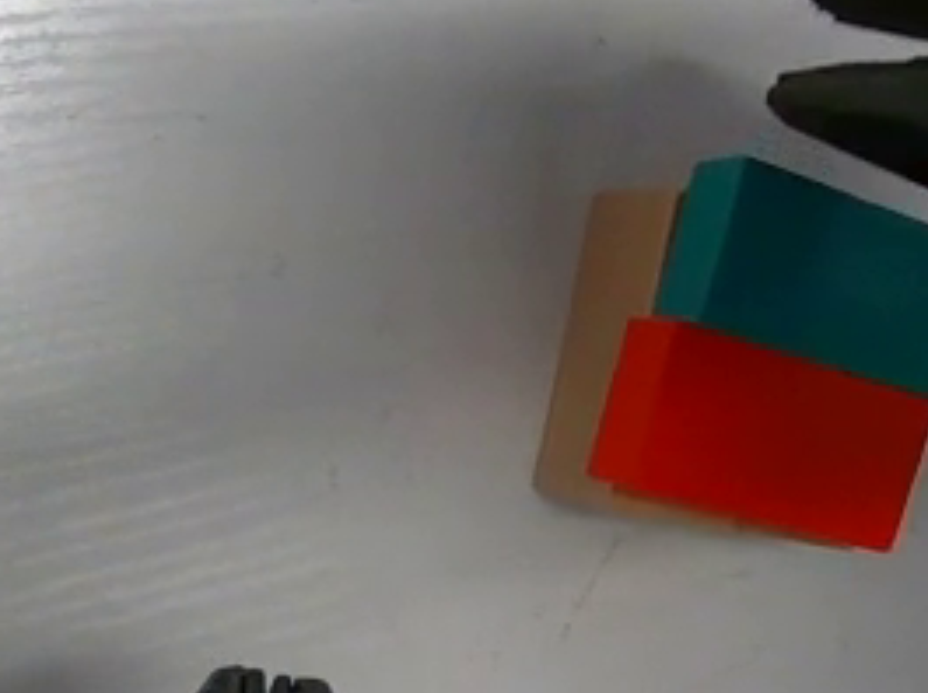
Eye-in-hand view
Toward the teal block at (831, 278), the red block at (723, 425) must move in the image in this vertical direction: up.
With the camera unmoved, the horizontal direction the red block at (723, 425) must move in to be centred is left.
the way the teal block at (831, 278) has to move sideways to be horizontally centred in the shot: left.
